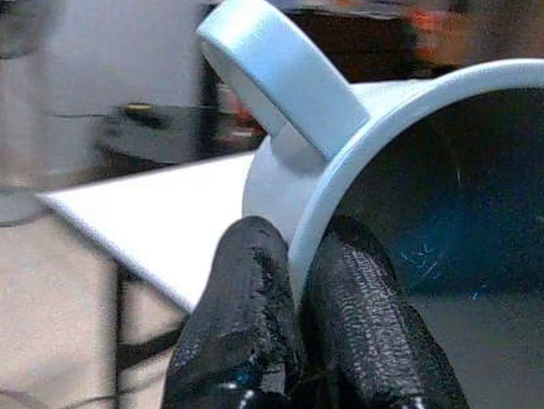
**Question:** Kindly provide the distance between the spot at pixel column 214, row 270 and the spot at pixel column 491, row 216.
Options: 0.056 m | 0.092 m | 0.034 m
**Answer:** 0.092 m

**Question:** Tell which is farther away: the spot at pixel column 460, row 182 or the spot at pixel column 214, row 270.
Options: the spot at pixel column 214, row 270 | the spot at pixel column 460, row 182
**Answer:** the spot at pixel column 460, row 182

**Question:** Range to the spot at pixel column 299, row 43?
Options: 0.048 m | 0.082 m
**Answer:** 0.082 m

